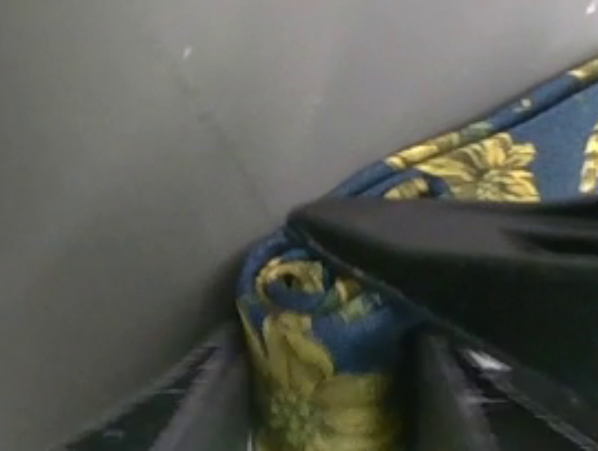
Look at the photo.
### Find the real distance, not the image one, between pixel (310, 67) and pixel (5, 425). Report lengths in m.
about 0.072 m

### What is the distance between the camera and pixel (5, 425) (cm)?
about 11.8 cm

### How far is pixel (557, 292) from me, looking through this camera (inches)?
about 4.4 in

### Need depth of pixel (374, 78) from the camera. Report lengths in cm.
about 16.1 cm

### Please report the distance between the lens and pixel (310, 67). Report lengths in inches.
about 5.7 in

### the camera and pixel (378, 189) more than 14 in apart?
no

